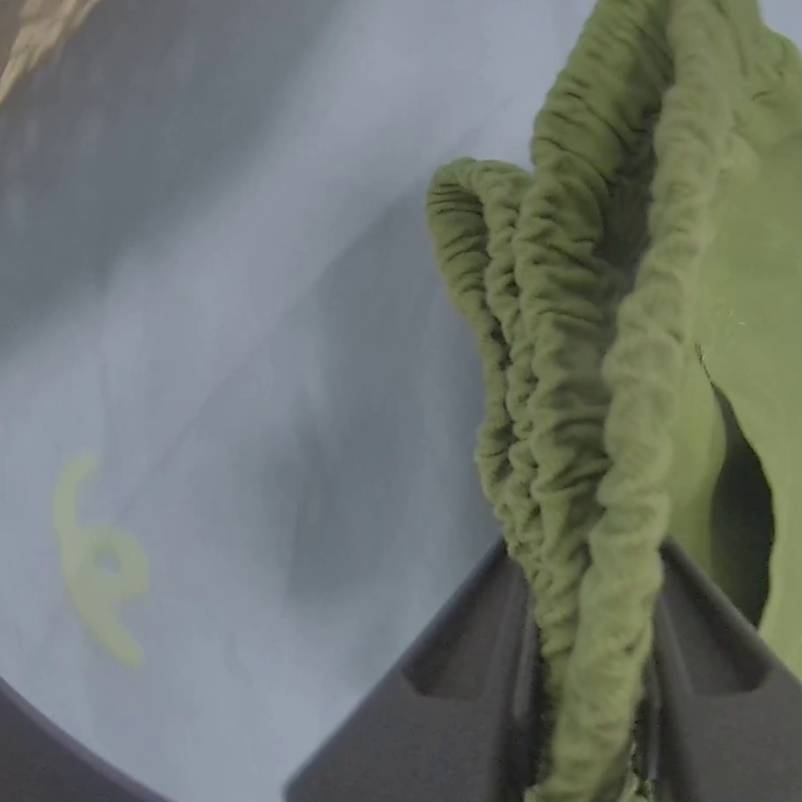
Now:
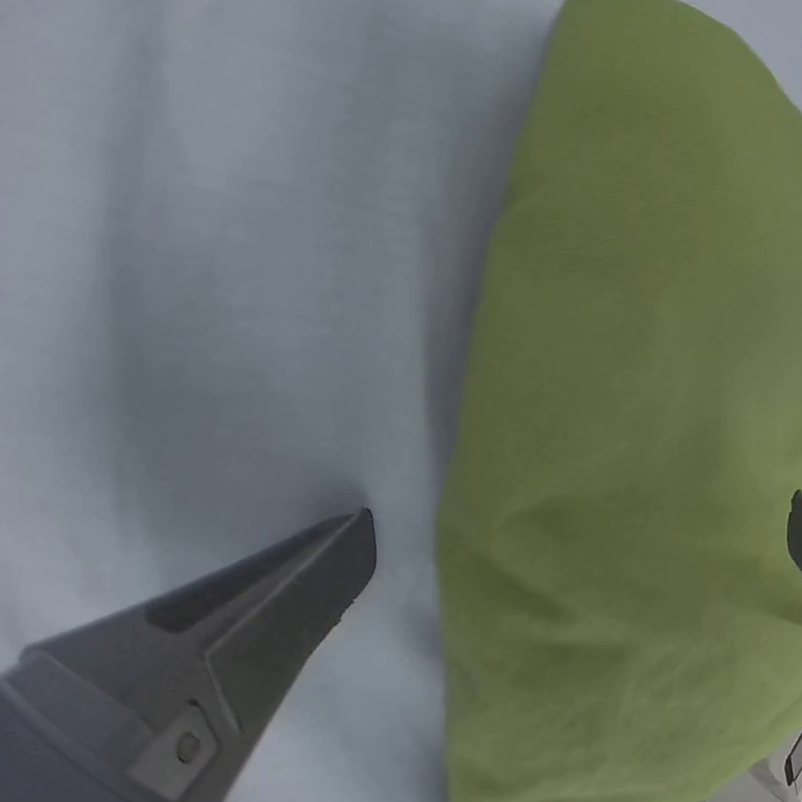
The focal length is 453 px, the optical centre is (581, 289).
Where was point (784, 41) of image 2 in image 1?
out of view
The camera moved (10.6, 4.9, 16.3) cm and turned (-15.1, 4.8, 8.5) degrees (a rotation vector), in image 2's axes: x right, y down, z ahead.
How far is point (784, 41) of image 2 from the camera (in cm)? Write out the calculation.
Same point in image 1: out of view, so can't triangulate
Estimated depth ≈ 27.7 cm
